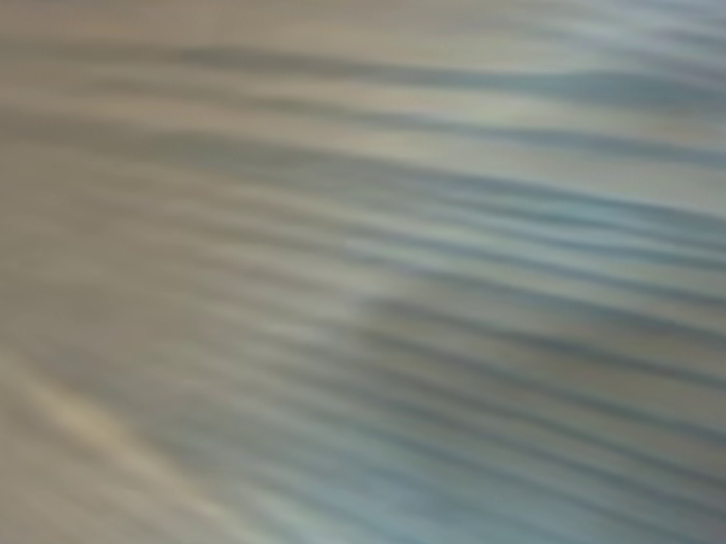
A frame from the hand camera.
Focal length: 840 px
the depth at pixel (185, 304) in cm? Leave out the unit. 21
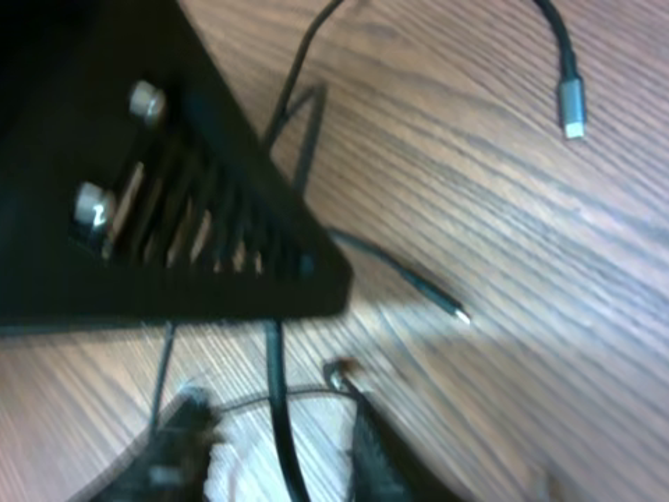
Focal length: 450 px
the depth at pixel (163, 441) in cm? Leave out the unit. 7
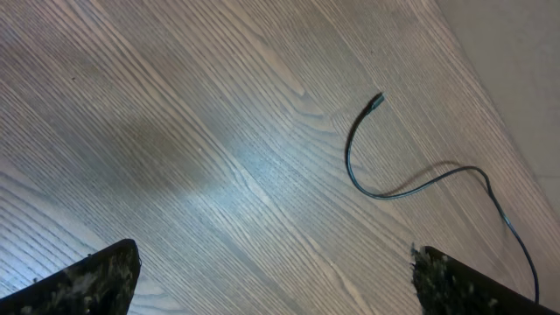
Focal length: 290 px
the depth at pixel (346, 222) in cm? Leave out the unit. 39
